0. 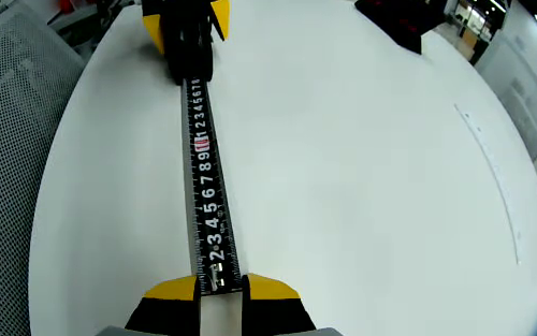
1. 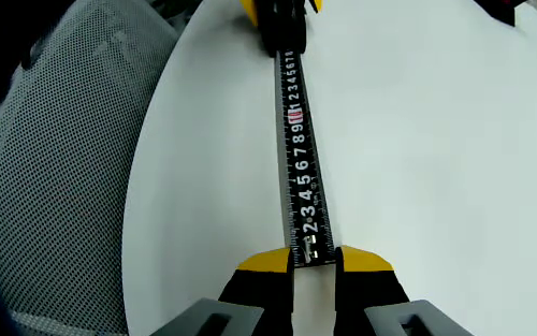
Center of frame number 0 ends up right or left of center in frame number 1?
Right.
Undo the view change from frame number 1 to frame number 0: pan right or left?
Left.
